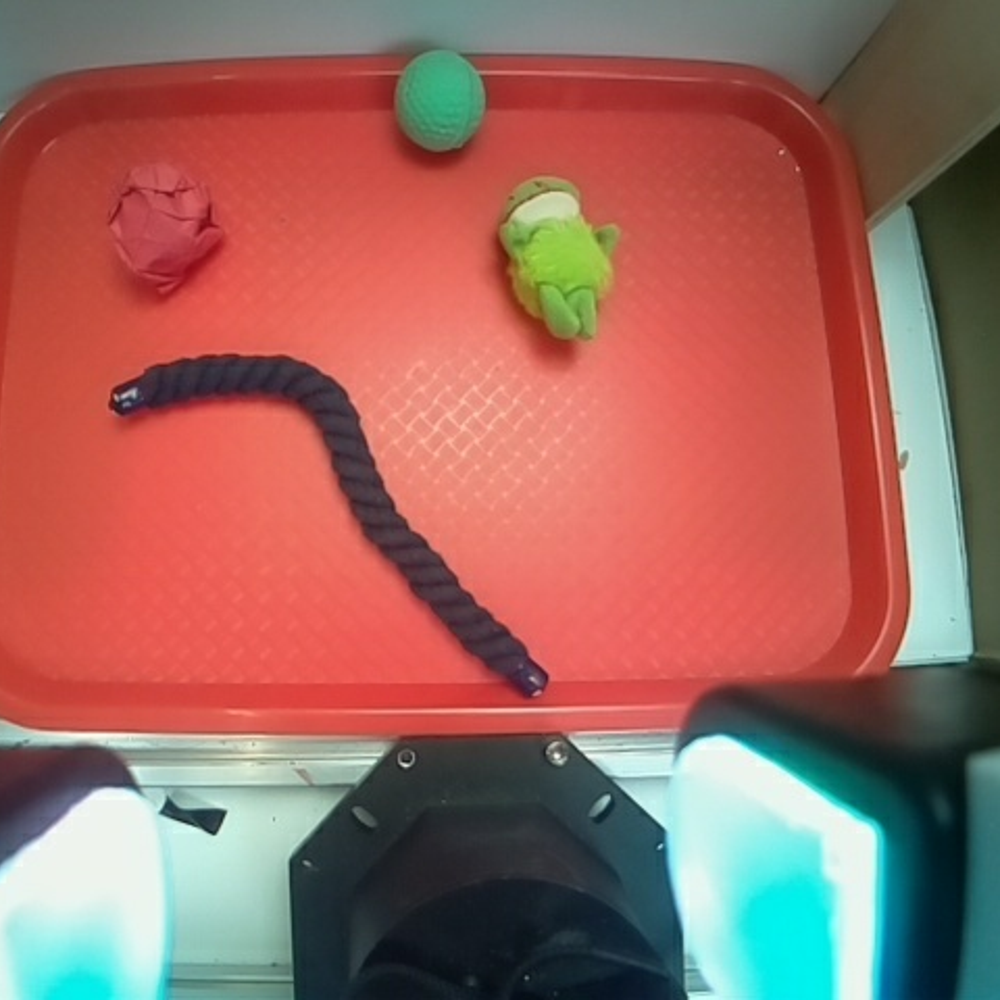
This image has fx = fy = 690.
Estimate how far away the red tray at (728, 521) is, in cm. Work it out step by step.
Real span: about 25.9 cm
Edge pixels: (420, 153), (420, 732)
Apparent span = 732 - 153 = 579 px
Depth = focal length * real span / apparent span = 690 * 25.9 / 579 = 30.9 cm
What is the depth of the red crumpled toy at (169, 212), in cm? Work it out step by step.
Real span: about 4.6 cm
Edge pixels: (121, 262), (199, 183)
Apparent span = sqrt((199 - 121)^2 + (262 - 183)^2) = 111 px
Depth = focal length * real span / apparent span = 690 * 4.6 / 111 = 28.6 cm
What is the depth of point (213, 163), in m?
0.31
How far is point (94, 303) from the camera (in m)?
0.31
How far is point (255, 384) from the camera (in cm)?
29.5
